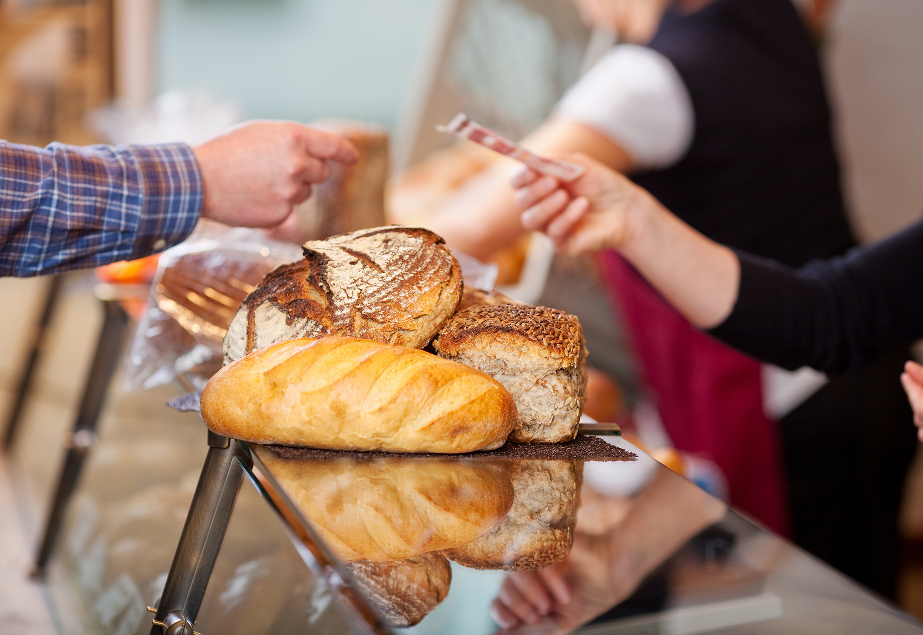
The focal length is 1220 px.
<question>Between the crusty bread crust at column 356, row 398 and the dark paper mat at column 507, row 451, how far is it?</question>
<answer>14.5 cm</answer>
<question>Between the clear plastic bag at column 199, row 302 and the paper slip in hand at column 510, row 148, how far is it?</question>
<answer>36.4 cm</answer>
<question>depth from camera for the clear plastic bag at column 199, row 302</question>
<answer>128.5 cm</answer>
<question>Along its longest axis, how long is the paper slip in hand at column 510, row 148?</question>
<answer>14.7 cm</answer>
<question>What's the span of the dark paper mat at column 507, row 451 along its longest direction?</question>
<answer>31.2 cm</answer>
